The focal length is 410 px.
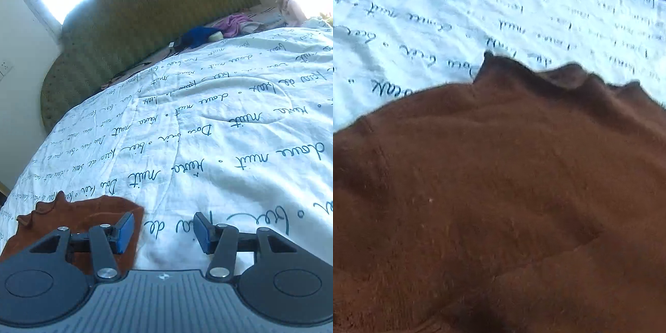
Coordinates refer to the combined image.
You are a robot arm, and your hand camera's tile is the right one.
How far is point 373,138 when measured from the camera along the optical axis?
0.784 ft

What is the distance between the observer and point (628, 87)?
1.226 feet

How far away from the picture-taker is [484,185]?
232 mm

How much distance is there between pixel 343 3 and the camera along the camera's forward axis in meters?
0.391

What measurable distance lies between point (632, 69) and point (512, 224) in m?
0.306

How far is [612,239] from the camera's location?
0.728ft

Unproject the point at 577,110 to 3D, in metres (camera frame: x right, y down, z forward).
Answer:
(0.063, -0.046, 0.322)

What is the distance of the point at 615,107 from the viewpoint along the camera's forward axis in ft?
1.099

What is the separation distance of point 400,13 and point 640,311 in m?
0.359

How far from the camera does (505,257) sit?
0.647ft

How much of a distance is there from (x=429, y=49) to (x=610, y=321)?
10.98 inches

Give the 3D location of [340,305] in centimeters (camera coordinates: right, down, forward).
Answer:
(-6.3, 5.4, 14.5)

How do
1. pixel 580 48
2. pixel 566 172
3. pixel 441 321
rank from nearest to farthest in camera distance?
1. pixel 441 321
2. pixel 566 172
3. pixel 580 48

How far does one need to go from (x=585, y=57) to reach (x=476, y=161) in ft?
0.792

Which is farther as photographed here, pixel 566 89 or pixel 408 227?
pixel 566 89

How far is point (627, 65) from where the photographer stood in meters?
0.443
